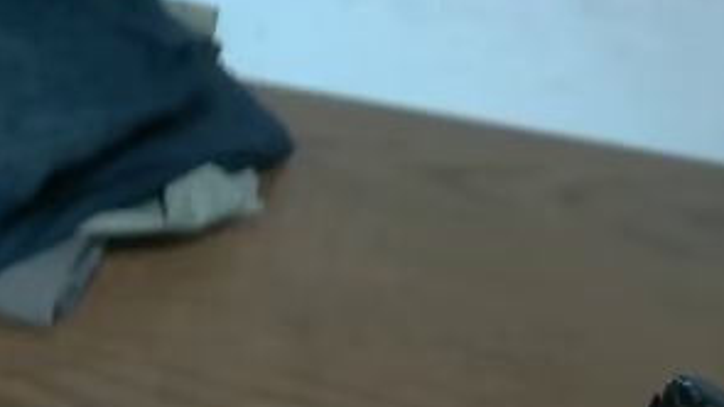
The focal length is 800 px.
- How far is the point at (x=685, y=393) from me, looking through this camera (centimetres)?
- About 9.7 cm
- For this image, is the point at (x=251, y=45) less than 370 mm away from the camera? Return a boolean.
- False
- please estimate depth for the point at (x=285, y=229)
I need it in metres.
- About 0.458 m
